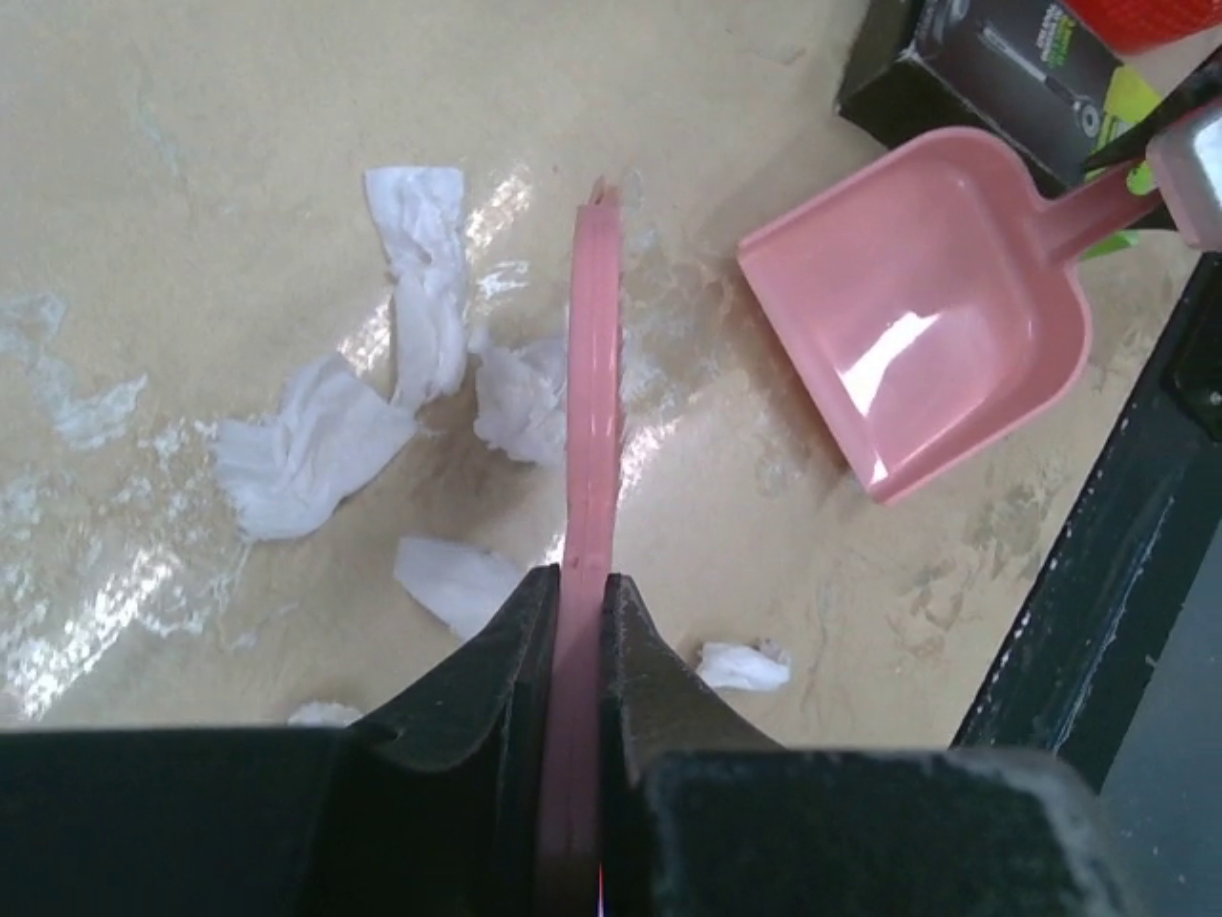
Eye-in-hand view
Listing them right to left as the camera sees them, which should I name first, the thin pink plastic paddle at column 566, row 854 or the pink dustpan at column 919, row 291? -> The pink dustpan
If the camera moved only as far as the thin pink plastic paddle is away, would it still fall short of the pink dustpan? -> Yes
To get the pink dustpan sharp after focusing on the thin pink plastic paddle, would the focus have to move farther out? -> Yes
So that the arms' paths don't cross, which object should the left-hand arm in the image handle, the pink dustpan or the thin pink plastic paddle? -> The thin pink plastic paddle
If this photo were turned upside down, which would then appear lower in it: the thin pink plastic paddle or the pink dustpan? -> The pink dustpan
